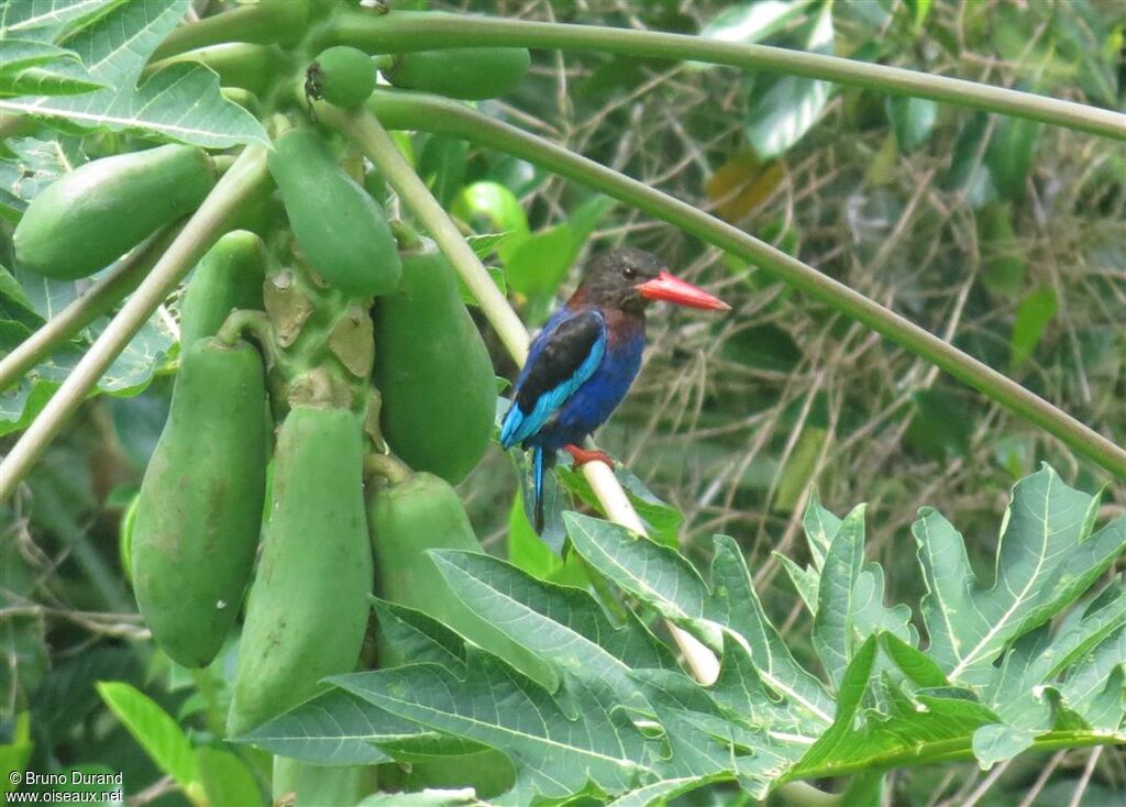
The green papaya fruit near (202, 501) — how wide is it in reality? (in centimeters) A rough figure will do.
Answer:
Approximately 10 centimeters.
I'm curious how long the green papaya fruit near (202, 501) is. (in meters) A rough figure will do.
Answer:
Approximately 0.25 meters.
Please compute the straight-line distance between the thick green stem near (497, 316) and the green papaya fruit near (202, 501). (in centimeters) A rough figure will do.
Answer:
Approximately 30 centimeters.
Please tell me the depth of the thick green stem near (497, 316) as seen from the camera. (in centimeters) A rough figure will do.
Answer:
Approximately 203 centimeters.
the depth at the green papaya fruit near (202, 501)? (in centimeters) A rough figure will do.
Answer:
Approximately 189 centimeters.
